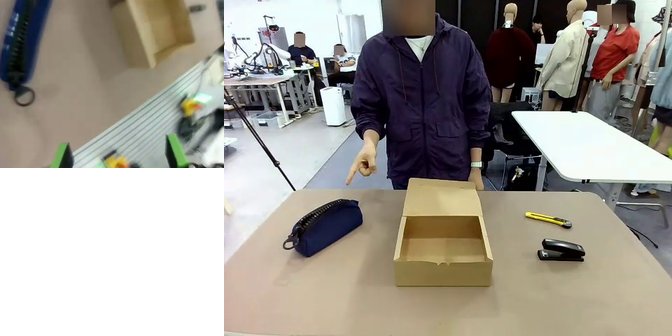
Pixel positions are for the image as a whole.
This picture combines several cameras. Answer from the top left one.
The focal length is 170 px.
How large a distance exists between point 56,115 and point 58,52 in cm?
14.9

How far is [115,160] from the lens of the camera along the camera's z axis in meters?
0.619

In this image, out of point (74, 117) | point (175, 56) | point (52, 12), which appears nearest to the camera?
point (52, 12)

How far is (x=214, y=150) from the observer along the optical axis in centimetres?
102.9

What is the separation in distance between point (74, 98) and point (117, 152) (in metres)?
0.362

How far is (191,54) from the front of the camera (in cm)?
66.0

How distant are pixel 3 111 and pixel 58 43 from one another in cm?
19.8

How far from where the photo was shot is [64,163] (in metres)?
0.127

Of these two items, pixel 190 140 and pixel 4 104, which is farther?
pixel 190 140

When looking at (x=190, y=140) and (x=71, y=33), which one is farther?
(x=190, y=140)

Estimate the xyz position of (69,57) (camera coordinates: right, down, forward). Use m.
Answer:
(-0.100, -0.064, 0.397)

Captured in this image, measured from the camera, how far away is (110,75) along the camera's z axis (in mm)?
463

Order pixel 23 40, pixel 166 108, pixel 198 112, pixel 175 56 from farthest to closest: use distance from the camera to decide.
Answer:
pixel 198 112 → pixel 166 108 → pixel 175 56 → pixel 23 40

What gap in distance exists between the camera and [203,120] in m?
0.984

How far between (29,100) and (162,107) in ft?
2.037

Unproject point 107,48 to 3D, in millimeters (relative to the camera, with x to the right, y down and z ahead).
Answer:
(-11, -95, 450)

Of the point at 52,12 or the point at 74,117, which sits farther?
the point at 74,117

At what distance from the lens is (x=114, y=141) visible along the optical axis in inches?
26.44

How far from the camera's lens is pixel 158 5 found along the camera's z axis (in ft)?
1.762

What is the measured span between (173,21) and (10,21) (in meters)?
0.512

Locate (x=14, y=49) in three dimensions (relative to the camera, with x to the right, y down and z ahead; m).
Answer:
(-0.158, -0.058, 0.248)

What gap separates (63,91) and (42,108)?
6.5 centimetres

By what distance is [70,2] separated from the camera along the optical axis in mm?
381
